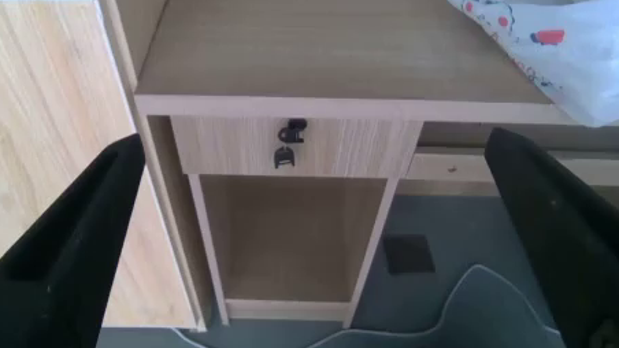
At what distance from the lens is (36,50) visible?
0.415 meters

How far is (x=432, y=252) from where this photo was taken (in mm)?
1189

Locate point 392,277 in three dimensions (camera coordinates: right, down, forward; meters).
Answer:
(0.205, 0.260, 1.142)

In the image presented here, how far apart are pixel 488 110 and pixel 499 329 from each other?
30.31 inches

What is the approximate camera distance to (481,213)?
126.5 cm

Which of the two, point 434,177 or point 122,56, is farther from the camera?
point 434,177

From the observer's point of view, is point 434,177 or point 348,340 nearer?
point 434,177

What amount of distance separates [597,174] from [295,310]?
64.3cm

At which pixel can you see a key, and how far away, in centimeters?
(285, 155), 53.1 centimeters

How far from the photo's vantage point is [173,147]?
604 mm

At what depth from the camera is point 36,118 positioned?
485 millimetres

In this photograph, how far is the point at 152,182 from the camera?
57.7cm

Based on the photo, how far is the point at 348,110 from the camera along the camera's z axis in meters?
0.489

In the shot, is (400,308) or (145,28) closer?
(145,28)

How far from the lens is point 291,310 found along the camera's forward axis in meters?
1.004

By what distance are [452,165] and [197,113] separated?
0.329m

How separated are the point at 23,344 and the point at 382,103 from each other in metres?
0.446

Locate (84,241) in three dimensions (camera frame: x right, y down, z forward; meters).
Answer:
(-0.047, 0.014, 0.090)
